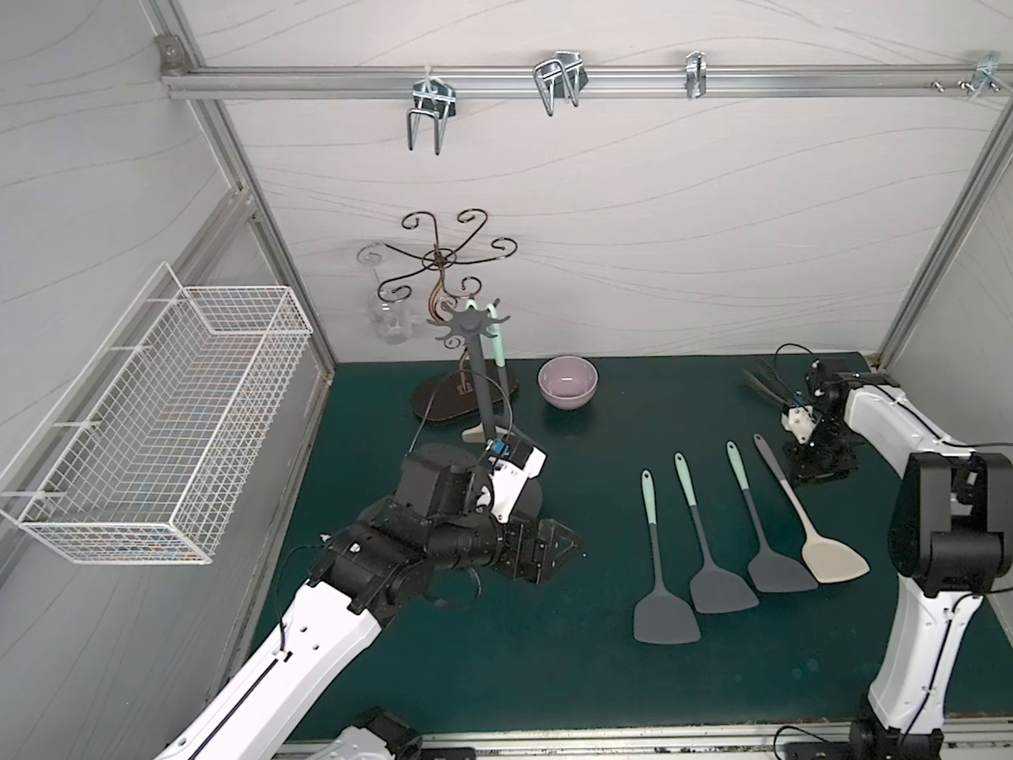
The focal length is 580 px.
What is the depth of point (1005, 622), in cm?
94.1
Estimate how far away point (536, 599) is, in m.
0.90
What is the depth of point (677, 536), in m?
0.97
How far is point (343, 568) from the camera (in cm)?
49.3
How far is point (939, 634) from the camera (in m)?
0.60
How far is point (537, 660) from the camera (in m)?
0.86
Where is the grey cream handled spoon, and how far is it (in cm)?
(816, 551), 95.7 cm
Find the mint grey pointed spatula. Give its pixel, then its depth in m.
(494, 330), 0.757 m
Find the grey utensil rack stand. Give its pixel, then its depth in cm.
(474, 325), 71.9 cm
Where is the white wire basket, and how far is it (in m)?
(141, 453), 0.692 m
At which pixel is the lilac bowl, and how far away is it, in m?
(566, 381), 1.149 m
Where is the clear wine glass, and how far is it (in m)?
(389, 316), 1.013 m
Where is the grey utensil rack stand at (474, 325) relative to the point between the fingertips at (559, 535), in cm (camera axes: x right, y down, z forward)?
-10.4, -25.6, 0.8
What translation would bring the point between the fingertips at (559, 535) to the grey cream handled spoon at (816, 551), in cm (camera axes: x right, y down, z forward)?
40.8, 7.6, 24.6
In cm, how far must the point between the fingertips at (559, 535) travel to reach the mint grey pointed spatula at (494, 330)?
27.4
